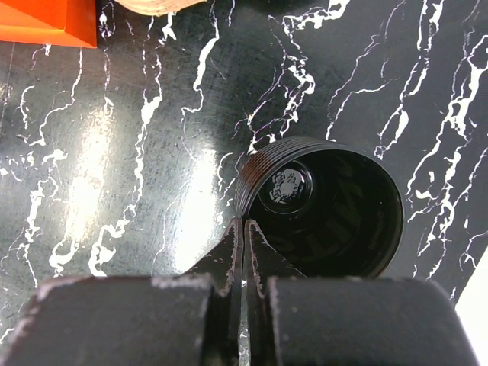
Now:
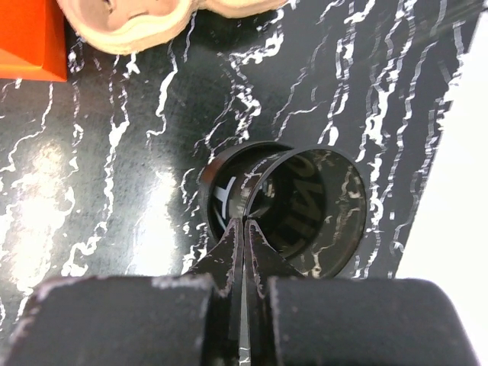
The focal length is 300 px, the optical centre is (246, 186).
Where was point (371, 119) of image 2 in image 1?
[455, 103]
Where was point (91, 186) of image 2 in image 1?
[121, 166]
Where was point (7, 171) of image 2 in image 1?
[38, 145]
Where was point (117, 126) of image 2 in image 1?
[149, 100]
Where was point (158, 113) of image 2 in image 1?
[196, 87]
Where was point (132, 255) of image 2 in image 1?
[161, 242]
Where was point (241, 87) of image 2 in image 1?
[294, 58]
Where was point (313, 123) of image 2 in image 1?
[378, 105]
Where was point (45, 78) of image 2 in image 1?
[74, 44]
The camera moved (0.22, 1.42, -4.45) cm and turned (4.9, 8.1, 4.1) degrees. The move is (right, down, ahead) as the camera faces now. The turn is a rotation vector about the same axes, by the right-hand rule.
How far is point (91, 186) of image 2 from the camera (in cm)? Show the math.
In image 1: (121, 166)
Lens distortion: small
Without the rotation = (121, 166) rotated by (-4.9, -8.1, -4.1) degrees = (68, 202)
Parallax in x = 68 - 91 = -23 px
Pixels from centre = 68 - 246 = -178 px
Depth = (focal length · move right - pixels from centre · move ahead) / parallax = (300 · 0.22 - (-178) · (-4.45)) / (-23) = (66 - 792.1) / (-23) = -726.1 / (-23) = 31.6 cm
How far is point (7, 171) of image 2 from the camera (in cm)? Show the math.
In image 1: (38, 145)
Lens distortion: small
Without the rotation = (38, 145) rotated by (-4.9, -8.1, -4.1) degrees = (-32, 186)
Parallax in x = -32 - 7 = -39 px
Pixels from centre = -32 - 246 = -278 px
Depth = (focal length · move right - pixels from centre · move ahead) / parallax = (300 · 0.22 - (-278) · (-4.45)) / (-39) = (66 - 1237.1) / (-39) = -1171.1 / (-39) = 30.0 cm
